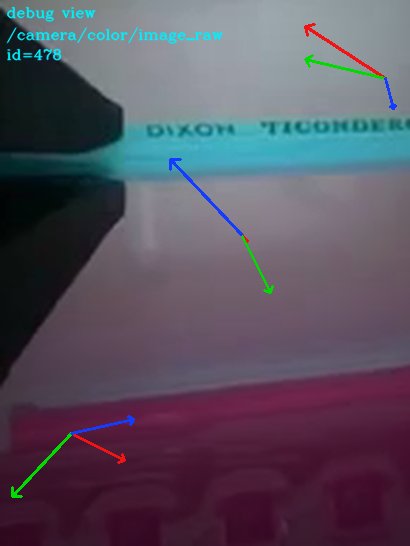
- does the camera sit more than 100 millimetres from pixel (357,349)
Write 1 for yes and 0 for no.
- 1
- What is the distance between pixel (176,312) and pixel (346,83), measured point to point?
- Estimated: 44 millimetres.
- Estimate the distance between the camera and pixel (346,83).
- That's 144 millimetres.
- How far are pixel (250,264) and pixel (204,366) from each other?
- About 16 millimetres apart.
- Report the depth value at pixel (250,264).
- Close to 142 millimetres.
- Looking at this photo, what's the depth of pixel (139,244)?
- It's about 139 millimetres away.
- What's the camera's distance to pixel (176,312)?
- About 140 millimetres from the camera.
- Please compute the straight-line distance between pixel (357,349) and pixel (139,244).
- About 37 millimetres apart.
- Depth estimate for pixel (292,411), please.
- Its depth is about 145 millimetres.
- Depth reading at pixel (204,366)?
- About 142 millimetres from the camera.
